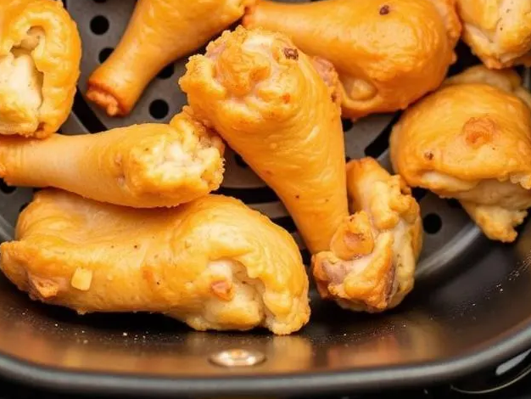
- The golden brown chicken drumstick at 159,262 — how long is it?
- 0.090 metres
- What's the span of the silver rivet at 237,358 along its longest direction?
- 0.015 metres
